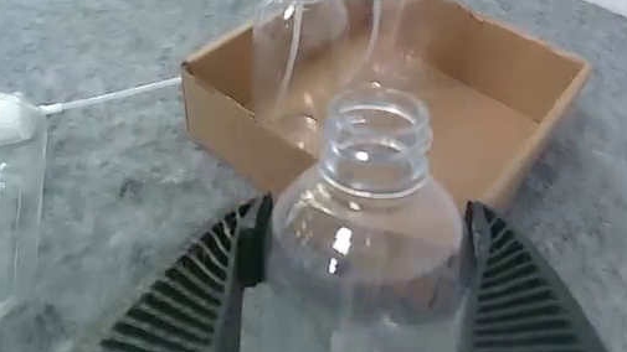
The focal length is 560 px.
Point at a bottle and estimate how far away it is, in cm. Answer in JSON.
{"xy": [368, 265], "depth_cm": 11.0}
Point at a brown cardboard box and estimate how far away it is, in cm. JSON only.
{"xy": [498, 96], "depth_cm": 35.1}
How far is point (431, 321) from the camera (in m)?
0.114
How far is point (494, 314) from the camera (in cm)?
9.1
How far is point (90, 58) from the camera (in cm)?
33.4
